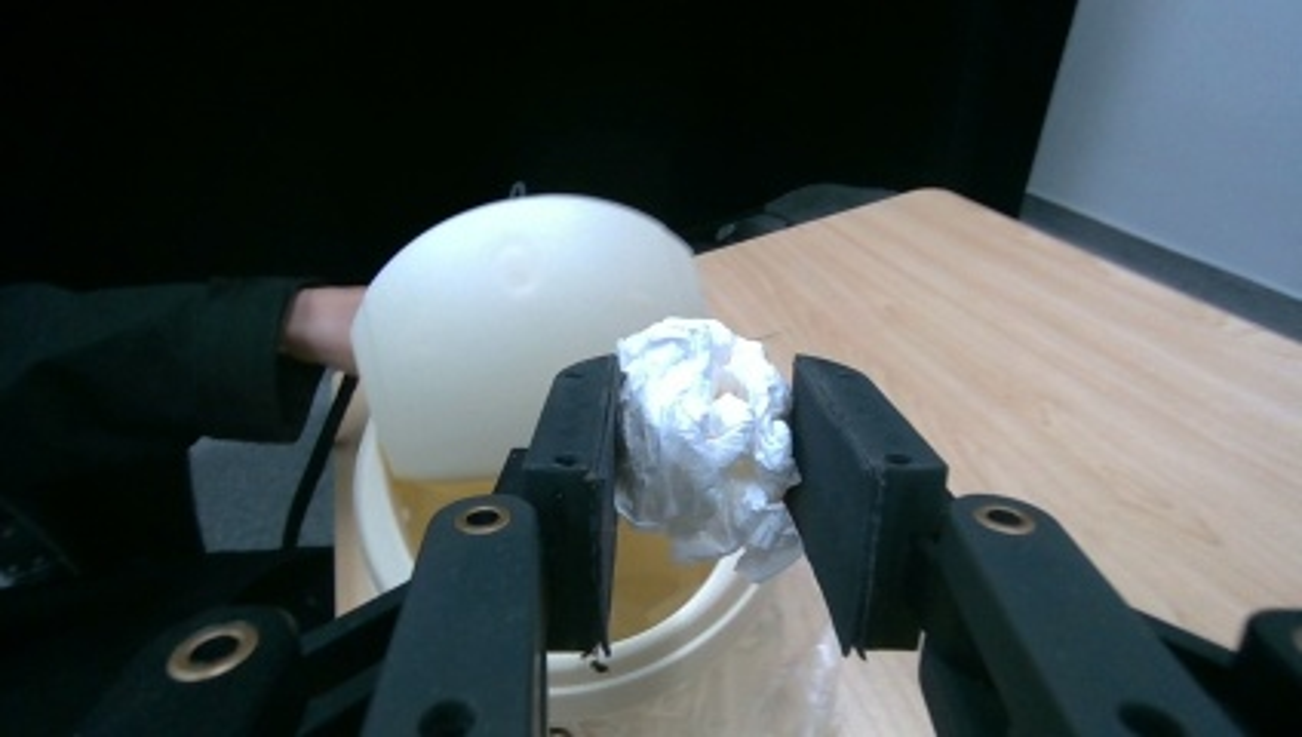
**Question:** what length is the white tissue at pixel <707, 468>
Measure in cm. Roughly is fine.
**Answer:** 4 cm

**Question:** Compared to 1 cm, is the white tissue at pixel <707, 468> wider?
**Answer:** Yes

